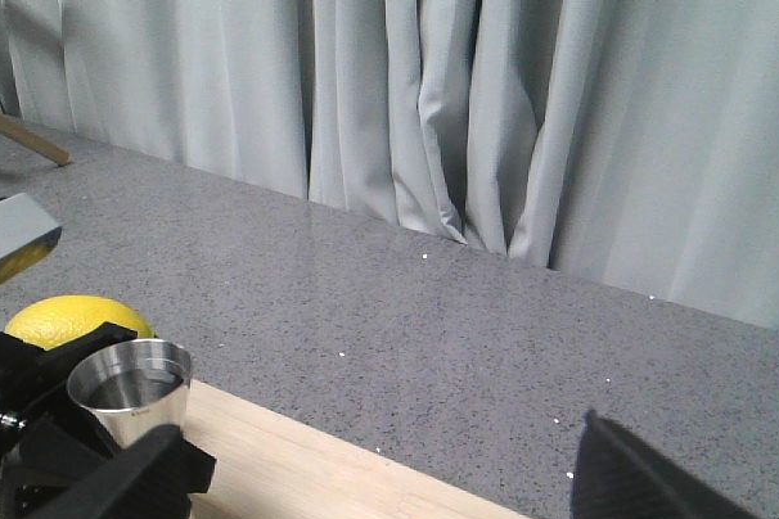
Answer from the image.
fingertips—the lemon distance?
roughly 12.6 in
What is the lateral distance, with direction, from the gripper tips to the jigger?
left: 4.2 in
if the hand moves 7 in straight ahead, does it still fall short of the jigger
no
